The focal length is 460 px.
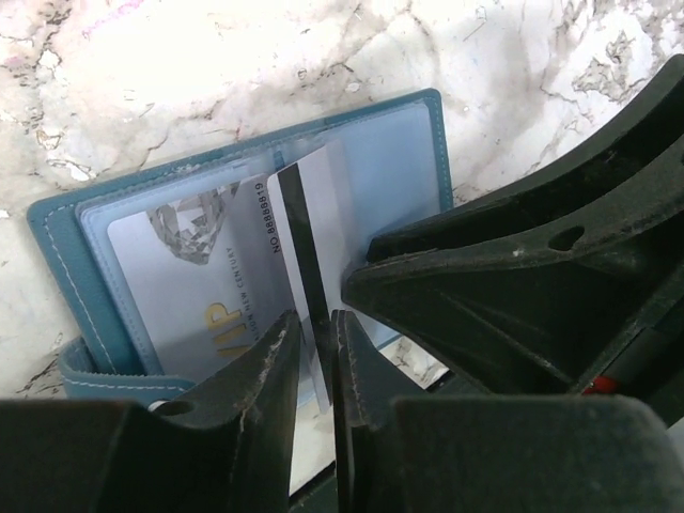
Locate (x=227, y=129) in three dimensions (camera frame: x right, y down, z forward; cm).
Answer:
(-3.9, -4.2, 15.5)

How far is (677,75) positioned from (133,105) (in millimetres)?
155

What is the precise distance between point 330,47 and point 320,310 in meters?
0.099

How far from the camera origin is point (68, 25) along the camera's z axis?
125mm

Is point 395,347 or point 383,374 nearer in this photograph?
point 383,374

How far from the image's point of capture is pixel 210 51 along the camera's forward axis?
0.148 m

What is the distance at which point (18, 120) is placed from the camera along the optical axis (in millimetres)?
122

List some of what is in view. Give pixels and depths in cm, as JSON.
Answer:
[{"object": "marble table", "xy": [204, 64], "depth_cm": 14.8}]

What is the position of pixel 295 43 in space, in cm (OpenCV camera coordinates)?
(-1.7, -7.6, 16.4)

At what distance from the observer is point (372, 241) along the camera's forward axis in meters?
0.188

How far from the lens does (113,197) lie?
0.135 metres

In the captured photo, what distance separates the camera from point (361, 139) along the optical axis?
0.181 meters

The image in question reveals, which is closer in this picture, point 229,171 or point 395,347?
point 229,171

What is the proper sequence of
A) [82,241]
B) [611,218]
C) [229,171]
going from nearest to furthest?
[611,218]
[82,241]
[229,171]

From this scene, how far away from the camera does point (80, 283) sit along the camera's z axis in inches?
5.25

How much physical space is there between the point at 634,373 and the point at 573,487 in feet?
0.400

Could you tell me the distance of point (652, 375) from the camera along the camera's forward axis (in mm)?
126

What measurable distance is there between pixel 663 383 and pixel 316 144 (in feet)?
0.427
